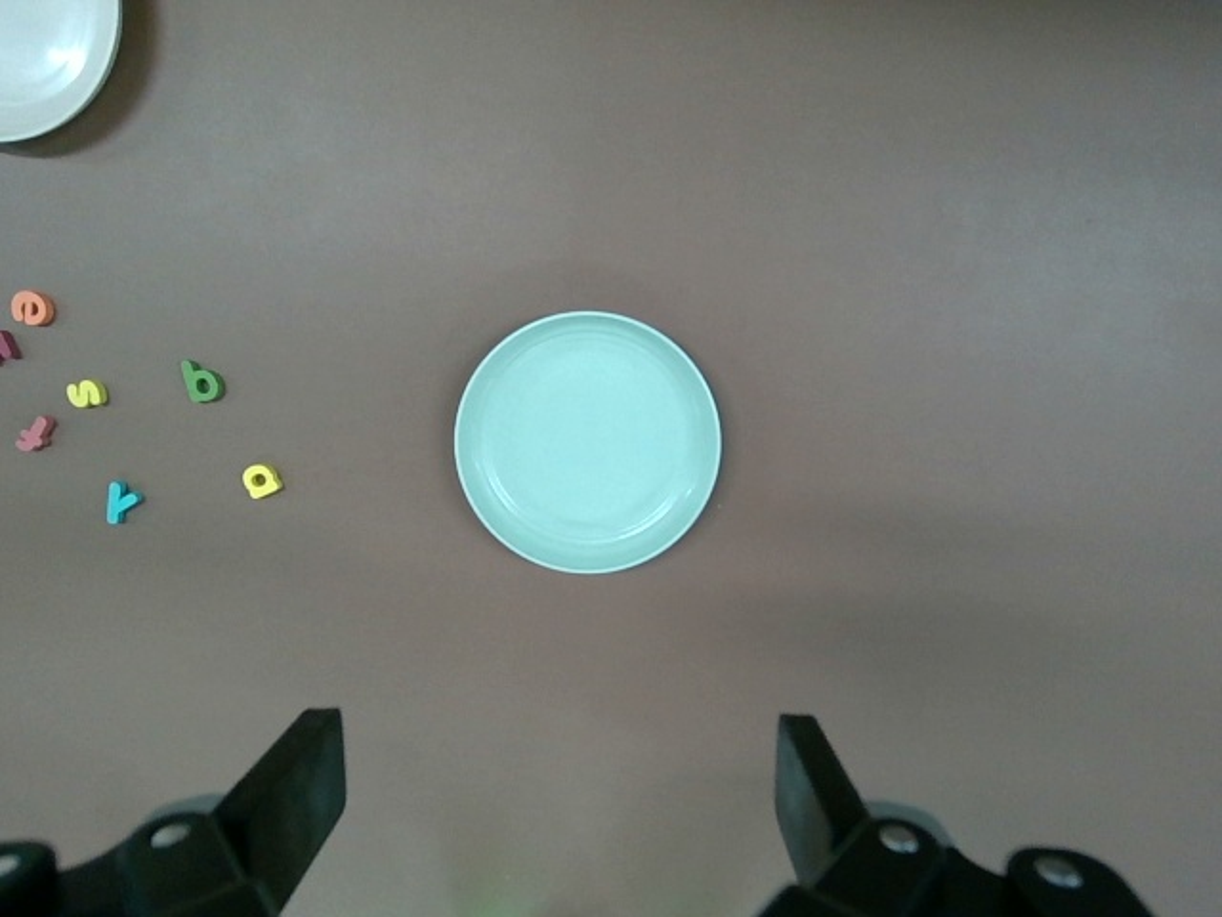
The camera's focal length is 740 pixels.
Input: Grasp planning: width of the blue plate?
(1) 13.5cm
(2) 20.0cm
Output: (2)
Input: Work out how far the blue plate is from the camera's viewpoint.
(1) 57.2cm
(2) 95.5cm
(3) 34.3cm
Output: (1)
